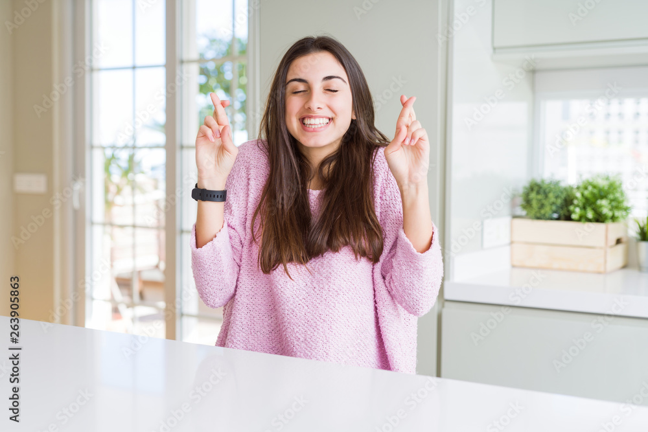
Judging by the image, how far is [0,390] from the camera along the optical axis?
1.99 feet

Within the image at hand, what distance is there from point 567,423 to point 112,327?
2778 mm

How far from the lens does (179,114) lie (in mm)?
2518

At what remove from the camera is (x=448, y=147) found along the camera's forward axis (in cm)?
166

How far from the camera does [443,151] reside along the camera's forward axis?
1670mm

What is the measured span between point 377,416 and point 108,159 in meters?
2.58

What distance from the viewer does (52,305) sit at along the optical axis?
2.83m

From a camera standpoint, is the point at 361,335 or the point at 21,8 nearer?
the point at 361,335

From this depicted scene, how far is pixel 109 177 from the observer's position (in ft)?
9.23

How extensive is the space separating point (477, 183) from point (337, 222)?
2.80 ft

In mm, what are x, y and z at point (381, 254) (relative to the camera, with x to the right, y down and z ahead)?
(120, 80, 1121)

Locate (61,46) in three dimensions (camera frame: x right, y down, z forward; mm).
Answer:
(-1326, -854, 2742)

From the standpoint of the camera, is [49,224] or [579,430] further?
[49,224]

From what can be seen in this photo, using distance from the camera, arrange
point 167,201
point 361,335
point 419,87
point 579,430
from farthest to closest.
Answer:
point 167,201
point 419,87
point 361,335
point 579,430

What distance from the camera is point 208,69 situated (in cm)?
248

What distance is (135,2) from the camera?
2660 mm

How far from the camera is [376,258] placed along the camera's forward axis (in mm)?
1108

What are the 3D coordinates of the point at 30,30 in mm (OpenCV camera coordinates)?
(-1504, -951, 2787)

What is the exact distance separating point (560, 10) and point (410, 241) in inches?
44.1

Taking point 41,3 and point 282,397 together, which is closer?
point 282,397

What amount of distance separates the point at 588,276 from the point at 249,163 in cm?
120

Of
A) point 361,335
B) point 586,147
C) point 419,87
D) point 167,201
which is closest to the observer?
point 361,335

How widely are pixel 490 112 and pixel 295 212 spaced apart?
1003mm
